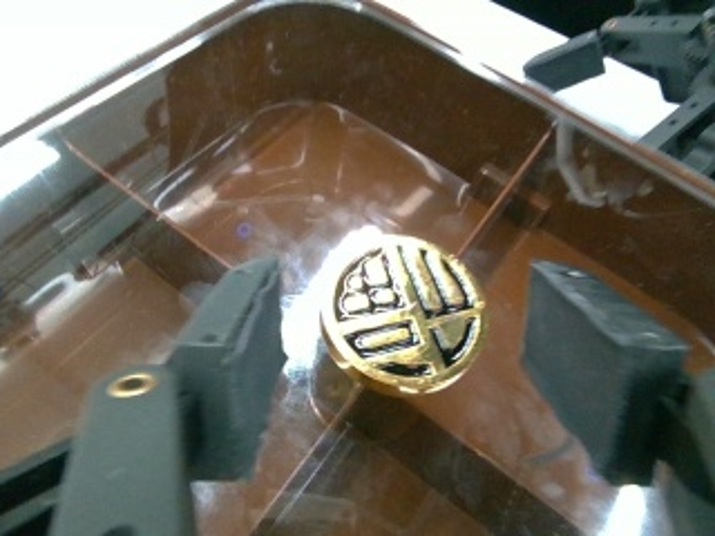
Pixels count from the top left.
**Question:** How far does pixel 293,425 lie from the point of view of this shot, in metres? Round it. Digits only.
**Answer:** 0.16

**Question:** Taking depth into account, what's the distance between pixel 293,188 and pixel 696,32, in metres? Round it. Digits only.
**Answer:** 0.19

**Question:** What is the distance between pixel 282,36 and pixel 293,425, measured point to point, in metres? Round it. Digits only.
**Answer:** 0.16

**Question:** Is distance camera to pixel 293,188 smaller than 0.1 metres? (yes/no)
**Answer:** No.

**Question:** What distance is pixel 249,92 from the camera at, in metres? Round it. Digits only.
**Answer:** 0.22

**Question:** Give me the range from the camera to pixel 318,246. Give it in metres. Round it. Digits only.
**Answer:** 0.20

**Question:** Assess if pixel 282,36 is at a larger distance from the camera than pixel 52,271. (yes/no)
**Answer:** Yes.

**Question:** Can you tell how far pixel 696,32 is from the camera, in metres? Round it. Digits only.
**Answer:** 0.21

